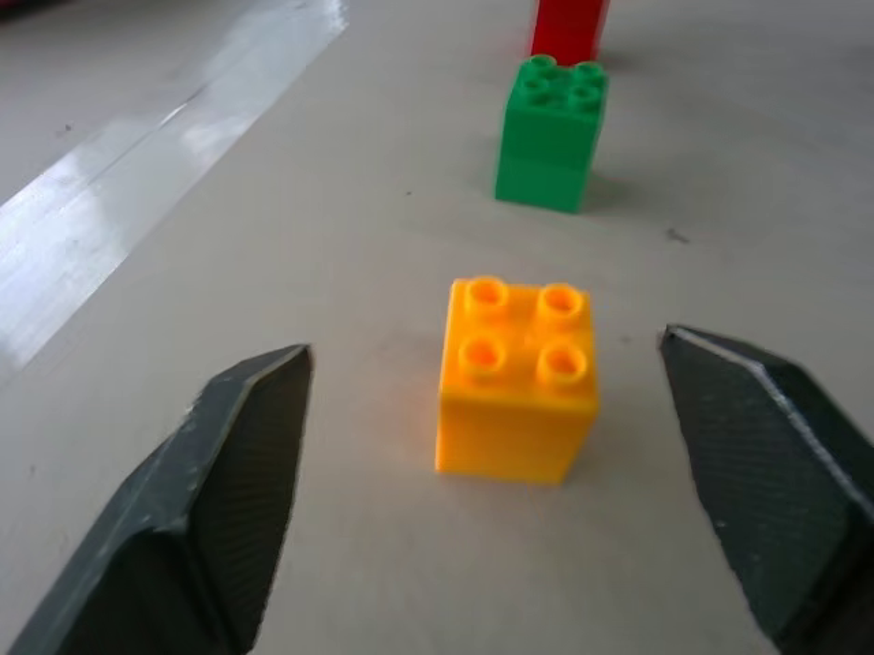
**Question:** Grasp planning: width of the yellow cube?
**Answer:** 0.030 metres

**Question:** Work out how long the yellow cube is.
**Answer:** 0.046 metres

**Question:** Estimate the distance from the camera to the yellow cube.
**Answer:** 0.107 metres

